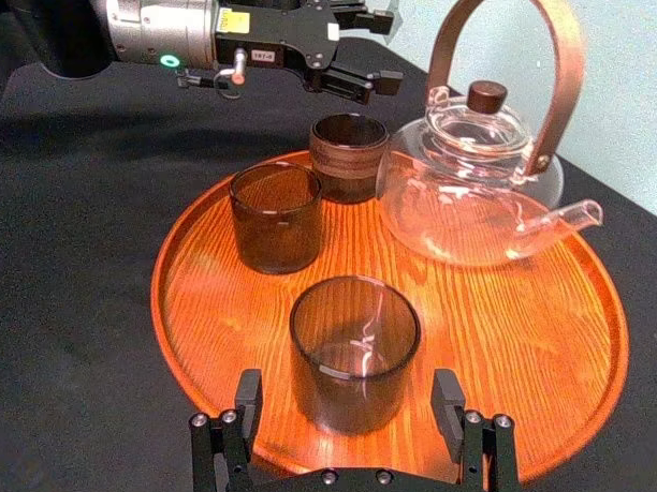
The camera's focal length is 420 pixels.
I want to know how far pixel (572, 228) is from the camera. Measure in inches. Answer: 10.3
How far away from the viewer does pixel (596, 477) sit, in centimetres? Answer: 21.5
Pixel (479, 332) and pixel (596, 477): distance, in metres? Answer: 0.100
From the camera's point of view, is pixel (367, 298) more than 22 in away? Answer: no
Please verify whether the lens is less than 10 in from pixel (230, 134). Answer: no
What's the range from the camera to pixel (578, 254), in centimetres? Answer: 33.9
